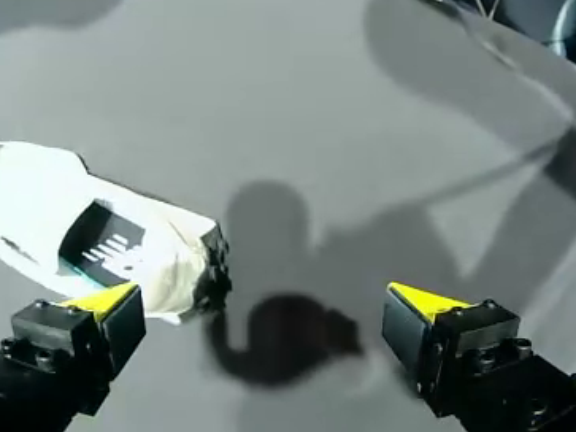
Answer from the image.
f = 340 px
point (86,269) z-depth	211 mm
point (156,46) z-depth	293 mm
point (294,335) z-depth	270 mm
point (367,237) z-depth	285 mm
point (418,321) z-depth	87 mm
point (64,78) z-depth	282 mm
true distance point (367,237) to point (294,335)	104 mm
